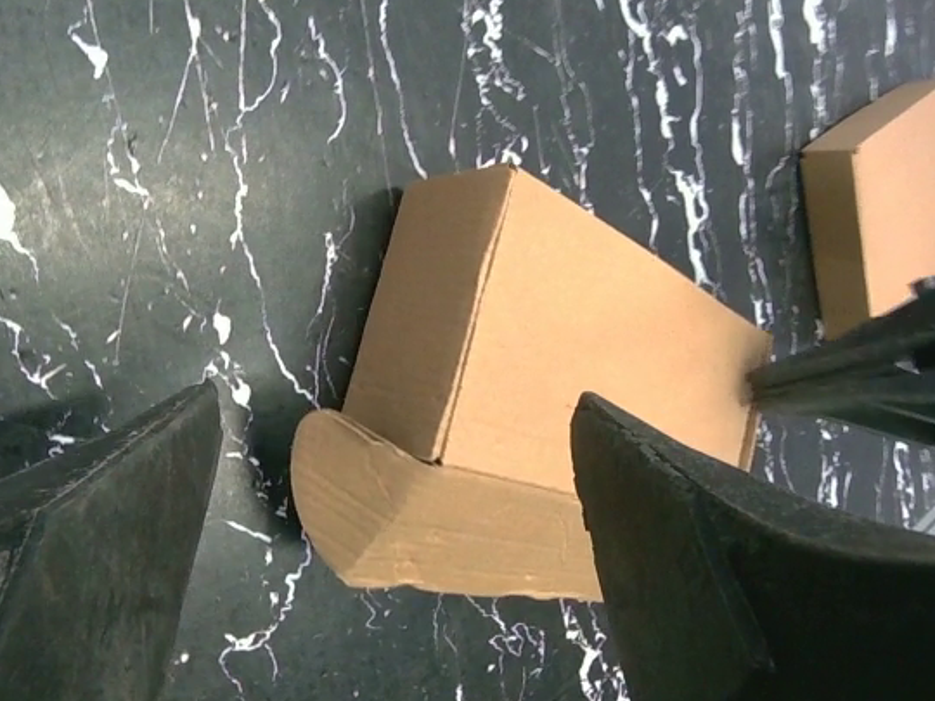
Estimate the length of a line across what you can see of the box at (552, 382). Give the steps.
Real span ~ 12.9 cm
Edges: (458, 591), (619, 234)
Span in the image = sqrt((619 - 458)**2 + (591 - 234)**2) = 392 px
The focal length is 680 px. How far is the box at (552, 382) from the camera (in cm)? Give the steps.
Depth = focal length * real span / span in the image = 680 * 12.9 / 392 = 22.4 cm
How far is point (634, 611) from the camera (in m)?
0.108
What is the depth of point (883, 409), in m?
0.281
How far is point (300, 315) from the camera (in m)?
0.224
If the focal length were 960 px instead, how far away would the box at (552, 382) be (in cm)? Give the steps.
Depth = focal length * real span / span in the image = 960 * 12.9 / 392 = 31.6 cm
